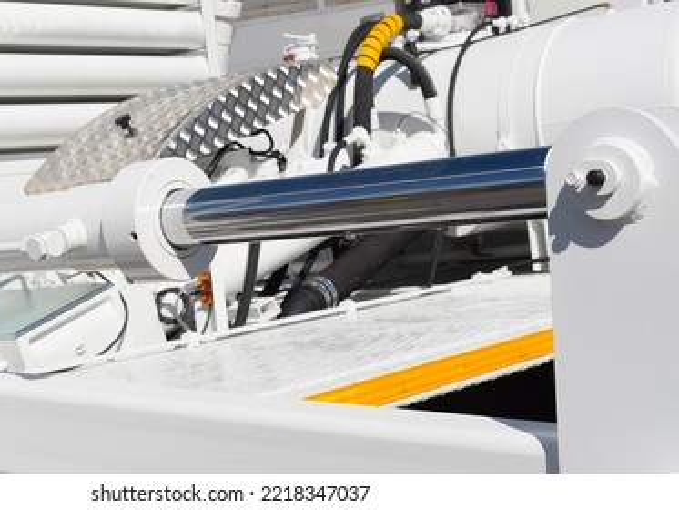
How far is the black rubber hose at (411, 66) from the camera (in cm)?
391.2
